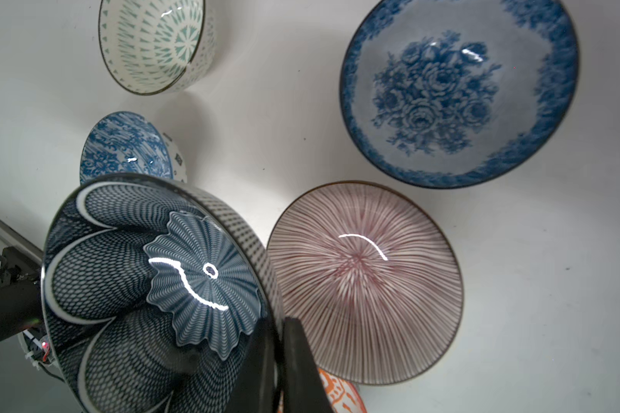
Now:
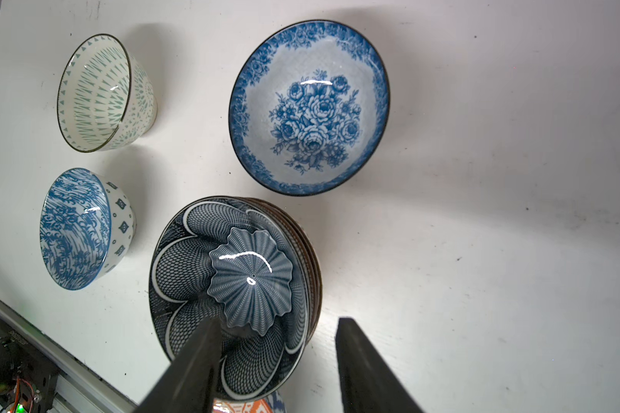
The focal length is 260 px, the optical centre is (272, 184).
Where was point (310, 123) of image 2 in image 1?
[420, 96]
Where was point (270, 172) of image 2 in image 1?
[378, 151]
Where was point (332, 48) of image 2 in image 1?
[488, 5]
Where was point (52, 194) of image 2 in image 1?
[93, 137]
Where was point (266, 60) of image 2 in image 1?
[396, 9]
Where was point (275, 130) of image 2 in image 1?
[377, 99]
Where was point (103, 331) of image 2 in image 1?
hidden
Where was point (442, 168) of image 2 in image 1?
[574, 170]
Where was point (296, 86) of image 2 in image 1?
[413, 48]
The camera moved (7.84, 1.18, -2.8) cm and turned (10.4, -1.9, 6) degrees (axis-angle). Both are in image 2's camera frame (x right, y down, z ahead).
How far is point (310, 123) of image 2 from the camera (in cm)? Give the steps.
In image 1: (420, 96)
Lens distortion: small
Corrected for the turn = (420, 96) rotated by (-10.4, 1.9, -6) degrees = (417, 130)
Shift in x = 417 - 310 = 107 px
Pixels from centre = 417 - 272 = 145 px
Depth = (focal length * move right - pixels from centre * move ahead) / shift = (260 * 7.84 - 145 * (-2.8)) / 107 = (2038.4 - (-406)) / 107 = 2444.4 / 107 = 22.8 cm
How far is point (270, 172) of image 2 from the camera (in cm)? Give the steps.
In image 1: (378, 151)
Lens distortion: small
Corrected for the turn = (378, 151) rotated by (-10.4, 1.9, -6) degrees = (385, 187)
Shift in x = 385 - 270 = 115 px
Pixels from centre = 385 - 272 = 113 px
Depth = (focal length * move right - pixels from centre * move ahead) / shift = (260 * 7.84 - 113 * (-2.8)) / 115 = (2038.4 - (-316.4)) / 115 = 2354.8 / 115 = 20.5 cm
